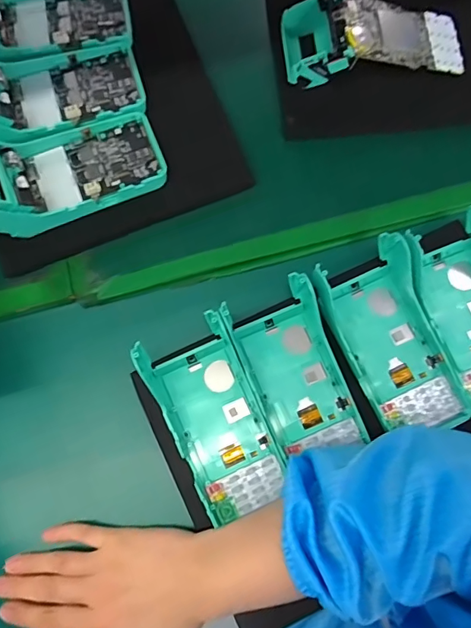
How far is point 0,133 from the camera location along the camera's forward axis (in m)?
0.409

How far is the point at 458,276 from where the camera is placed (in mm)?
421

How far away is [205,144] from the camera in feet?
1.464

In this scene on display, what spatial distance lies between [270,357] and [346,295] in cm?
9.0

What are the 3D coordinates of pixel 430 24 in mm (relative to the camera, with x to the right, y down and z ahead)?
(196, -287, 453)

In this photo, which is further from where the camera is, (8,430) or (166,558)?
(8,430)

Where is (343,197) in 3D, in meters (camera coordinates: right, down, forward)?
(0.113, -0.119, 0.467)

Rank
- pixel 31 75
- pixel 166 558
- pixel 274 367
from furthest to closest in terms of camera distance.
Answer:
pixel 31 75 > pixel 274 367 > pixel 166 558

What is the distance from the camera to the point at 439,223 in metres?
0.439

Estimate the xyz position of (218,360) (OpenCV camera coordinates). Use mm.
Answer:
(-14, 43, 403)

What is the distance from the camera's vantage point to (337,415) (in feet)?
1.262

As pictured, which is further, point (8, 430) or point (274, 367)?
point (8, 430)

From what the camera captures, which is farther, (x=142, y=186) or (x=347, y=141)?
(x=347, y=141)

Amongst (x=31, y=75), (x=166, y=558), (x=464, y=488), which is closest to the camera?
(x=464, y=488)

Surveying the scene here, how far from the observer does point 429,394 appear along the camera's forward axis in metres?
0.385

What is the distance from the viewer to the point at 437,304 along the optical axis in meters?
0.402

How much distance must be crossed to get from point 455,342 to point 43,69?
1.527ft

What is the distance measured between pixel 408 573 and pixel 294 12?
1.587ft

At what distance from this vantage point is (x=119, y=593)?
13.68 inches

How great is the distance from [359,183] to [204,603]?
0.412 m

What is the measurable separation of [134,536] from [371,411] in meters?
0.227

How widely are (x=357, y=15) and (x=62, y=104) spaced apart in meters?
0.287

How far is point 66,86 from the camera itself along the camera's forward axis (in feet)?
1.475
